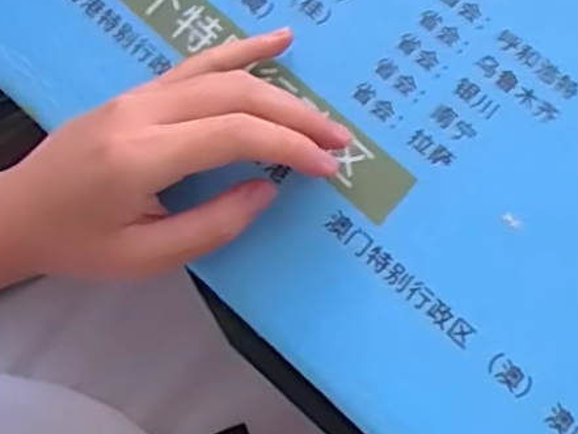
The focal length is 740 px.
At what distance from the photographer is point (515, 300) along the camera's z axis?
1.008 feet

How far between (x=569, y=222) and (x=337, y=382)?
118 millimetres

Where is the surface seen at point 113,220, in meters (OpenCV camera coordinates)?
(-0.063, 0.000, 0.287)

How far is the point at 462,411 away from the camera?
0.308 metres

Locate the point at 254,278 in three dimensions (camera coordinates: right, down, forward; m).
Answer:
(-0.013, 0.025, 0.326)

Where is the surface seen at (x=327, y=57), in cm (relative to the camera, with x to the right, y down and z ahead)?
(1.7, -7.3, 33.4)

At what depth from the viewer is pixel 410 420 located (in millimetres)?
311

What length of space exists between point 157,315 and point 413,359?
0.211 m

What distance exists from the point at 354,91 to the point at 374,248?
70mm

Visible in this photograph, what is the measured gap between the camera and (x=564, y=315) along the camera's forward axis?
304 millimetres

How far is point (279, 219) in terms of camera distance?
1.075 feet

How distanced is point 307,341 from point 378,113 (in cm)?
10.1

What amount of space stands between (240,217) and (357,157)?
0.062m

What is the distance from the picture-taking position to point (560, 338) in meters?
0.303

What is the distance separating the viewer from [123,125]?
278 mm

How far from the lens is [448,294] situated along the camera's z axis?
1.025 ft

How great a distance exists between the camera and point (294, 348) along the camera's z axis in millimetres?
321

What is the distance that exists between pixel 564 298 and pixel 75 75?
0.236 metres
